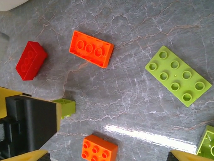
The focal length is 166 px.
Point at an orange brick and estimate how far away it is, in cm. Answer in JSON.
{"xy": [99, 152], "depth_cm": 22.8}
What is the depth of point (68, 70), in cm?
26.4
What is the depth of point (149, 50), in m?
0.193
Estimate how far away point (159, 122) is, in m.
0.198
